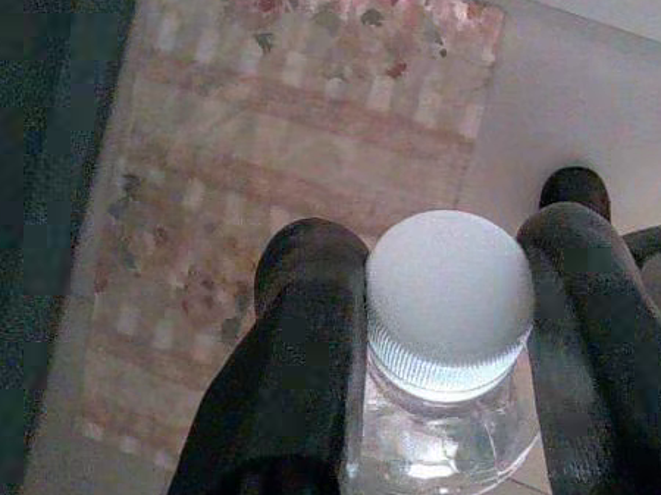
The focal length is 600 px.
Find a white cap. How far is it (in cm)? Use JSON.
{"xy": [450, 287], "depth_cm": 9.3}
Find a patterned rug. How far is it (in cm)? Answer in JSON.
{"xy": [303, 88], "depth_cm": 66.9}
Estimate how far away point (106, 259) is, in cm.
74.9
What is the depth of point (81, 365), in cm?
77.9
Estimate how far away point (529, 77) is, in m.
0.627
